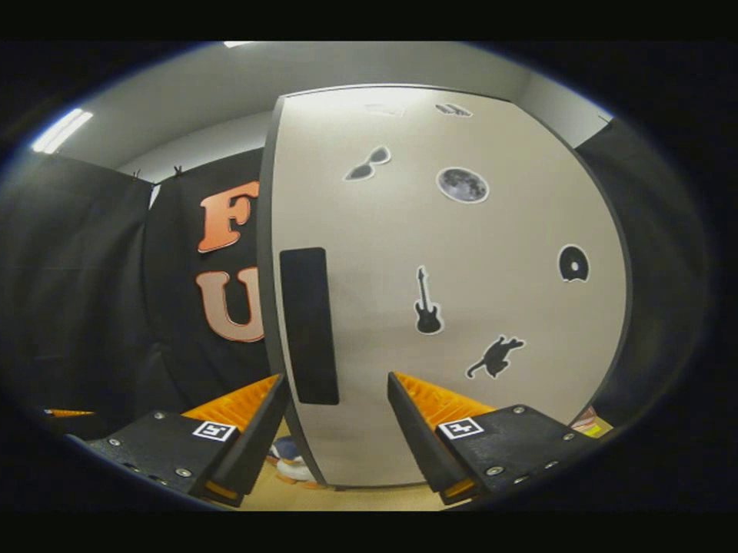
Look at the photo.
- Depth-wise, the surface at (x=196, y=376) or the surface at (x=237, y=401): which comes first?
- The nearer one is the surface at (x=237, y=401).
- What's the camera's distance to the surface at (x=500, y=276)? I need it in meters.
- I'd say 0.169 m.
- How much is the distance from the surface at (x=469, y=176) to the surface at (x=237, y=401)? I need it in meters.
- Straight line: 0.238 m.
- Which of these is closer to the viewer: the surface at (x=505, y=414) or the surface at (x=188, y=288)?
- That's the surface at (x=505, y=414).
